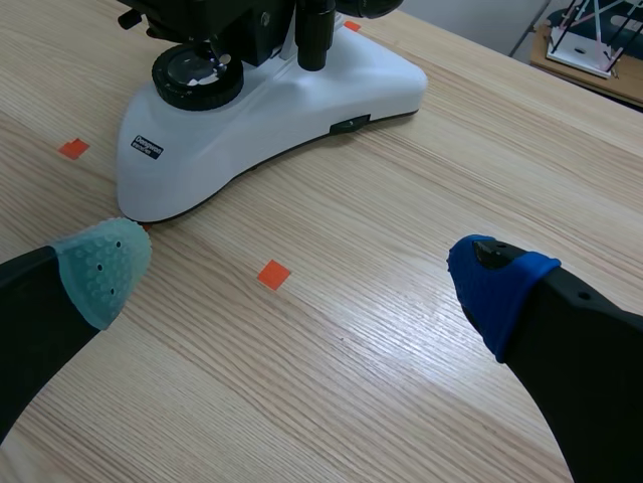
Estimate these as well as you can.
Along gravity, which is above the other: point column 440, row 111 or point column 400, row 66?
point column 400, row 66
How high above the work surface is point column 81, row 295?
188 mm
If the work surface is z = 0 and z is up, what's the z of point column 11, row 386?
191 mm
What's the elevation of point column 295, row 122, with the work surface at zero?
43 mm
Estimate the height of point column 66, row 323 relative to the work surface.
188 mm
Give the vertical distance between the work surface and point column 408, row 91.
35 mm
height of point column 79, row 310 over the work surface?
186 mm
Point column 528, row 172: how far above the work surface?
0 mm
